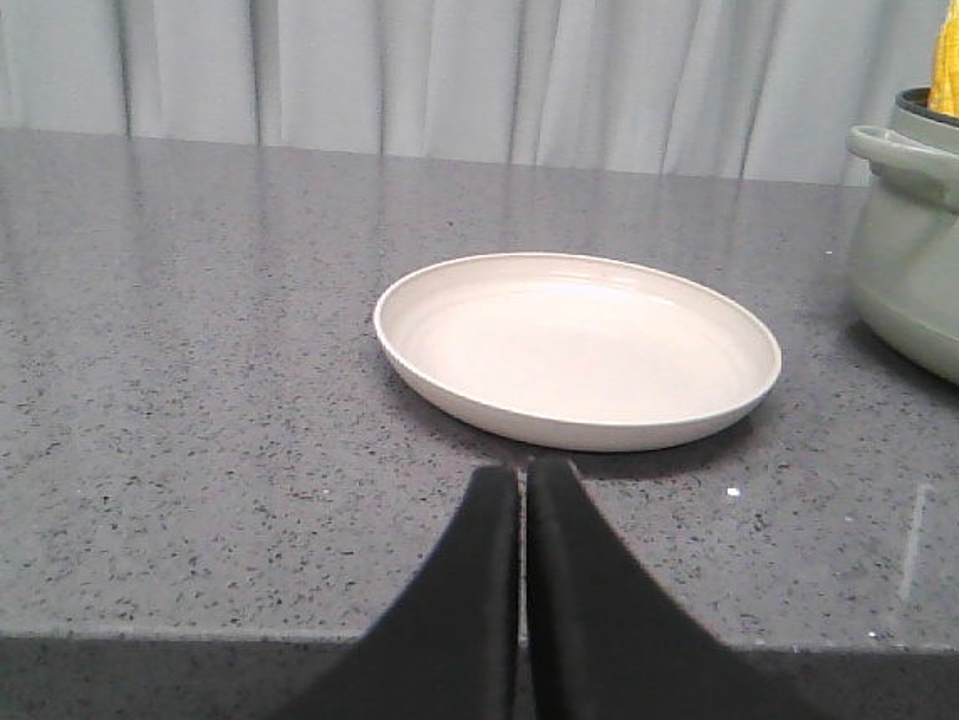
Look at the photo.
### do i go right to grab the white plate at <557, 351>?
Yes.

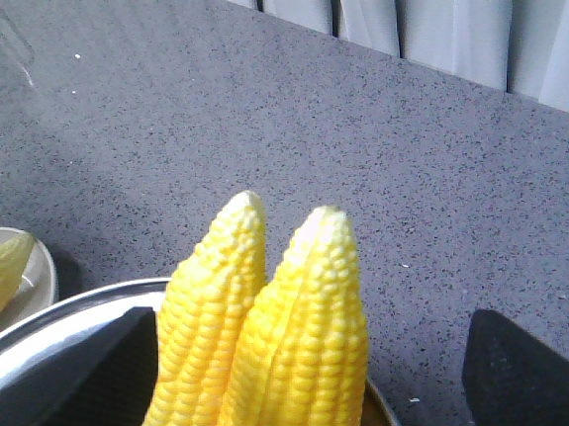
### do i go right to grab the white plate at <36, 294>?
No.

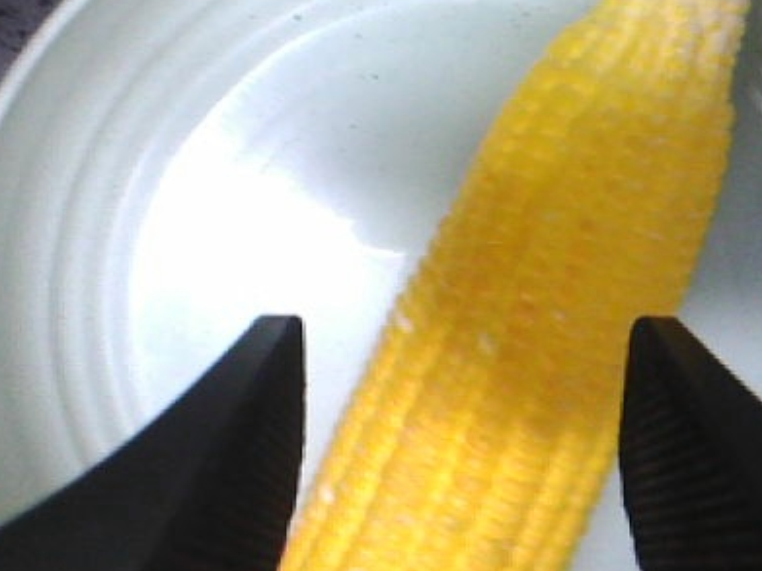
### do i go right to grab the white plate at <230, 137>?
No.

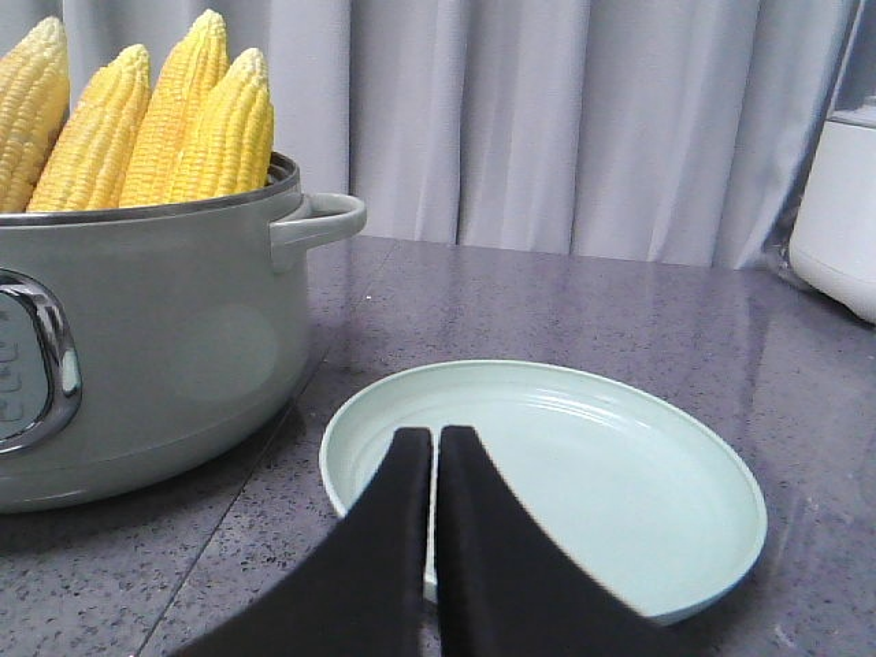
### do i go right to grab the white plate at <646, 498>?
Yes.

